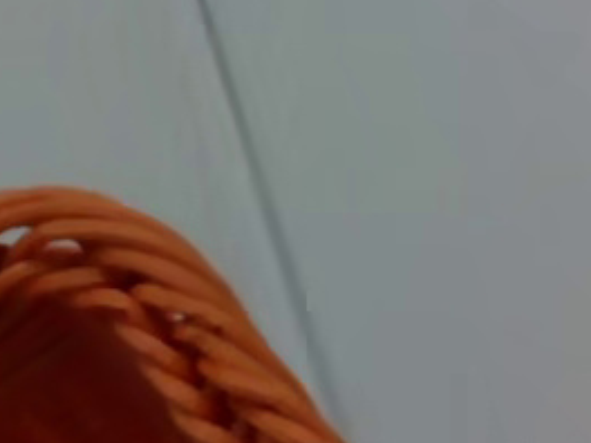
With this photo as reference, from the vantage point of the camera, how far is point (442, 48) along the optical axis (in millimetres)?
380

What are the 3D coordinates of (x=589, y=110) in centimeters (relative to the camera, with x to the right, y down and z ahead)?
(7.9, -3.0, 37.4)

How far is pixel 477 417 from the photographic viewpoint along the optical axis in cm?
37.2

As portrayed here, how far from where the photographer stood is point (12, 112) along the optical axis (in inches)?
15.66

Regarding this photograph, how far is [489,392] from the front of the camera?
1.221 feet

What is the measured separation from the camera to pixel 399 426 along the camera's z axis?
374 millimetres

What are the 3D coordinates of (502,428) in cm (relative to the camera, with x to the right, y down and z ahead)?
(5.4, 5.5, 37.1)

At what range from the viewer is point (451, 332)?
1.228 ft

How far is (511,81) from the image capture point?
377mm

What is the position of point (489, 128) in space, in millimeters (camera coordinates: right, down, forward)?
(53, -26, 377)

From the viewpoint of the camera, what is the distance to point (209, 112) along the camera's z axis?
0.39m

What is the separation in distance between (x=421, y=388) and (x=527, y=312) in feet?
0.11

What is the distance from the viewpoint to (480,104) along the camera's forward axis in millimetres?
378

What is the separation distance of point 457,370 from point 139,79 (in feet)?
0.40
